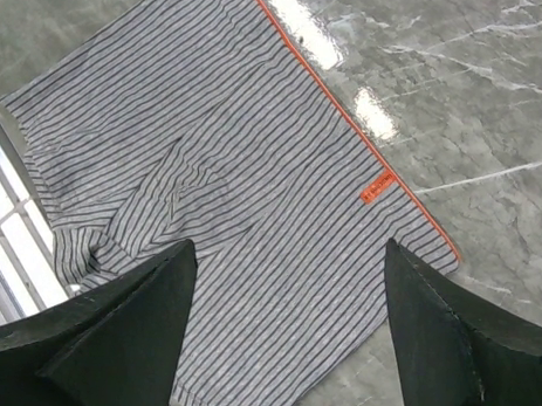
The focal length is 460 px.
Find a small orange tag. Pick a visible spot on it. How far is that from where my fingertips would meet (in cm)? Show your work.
Where the fingertips would meet: pixel (287, 252), depth: about 14.9 cm
Small orange tag: pixel (386, 179), depth: about 34.6 cm
Forward = object depth - fingertip depth = 34.6 - 14.9 = 19.7 cm
Right of the fingertips: about 6.7 cm
Down from the fingertips: about -3.0 cm
Total distance = sqrt(forward^2 + right^2 + down^2) = sqrt(19.7^2 + 6.7^2 + (-3.0)^2) = 21.0 cm
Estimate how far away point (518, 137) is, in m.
0.33
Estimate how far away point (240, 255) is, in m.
0.36
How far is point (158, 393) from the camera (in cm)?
11.3
